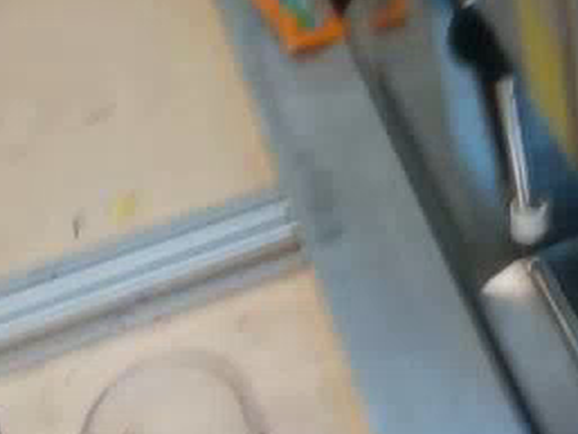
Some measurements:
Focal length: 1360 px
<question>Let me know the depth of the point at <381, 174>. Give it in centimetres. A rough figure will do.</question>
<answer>55 cm</answer>
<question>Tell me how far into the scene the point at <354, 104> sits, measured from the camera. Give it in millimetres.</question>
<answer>574 mm</answer>
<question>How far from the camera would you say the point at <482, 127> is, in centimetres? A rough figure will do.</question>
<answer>45 cm</answer>
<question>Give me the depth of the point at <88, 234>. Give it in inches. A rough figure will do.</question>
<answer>25 in</answer>
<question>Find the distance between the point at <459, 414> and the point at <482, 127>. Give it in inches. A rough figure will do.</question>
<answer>4 in</answer>
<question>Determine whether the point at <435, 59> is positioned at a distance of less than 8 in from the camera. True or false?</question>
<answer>false</answer>
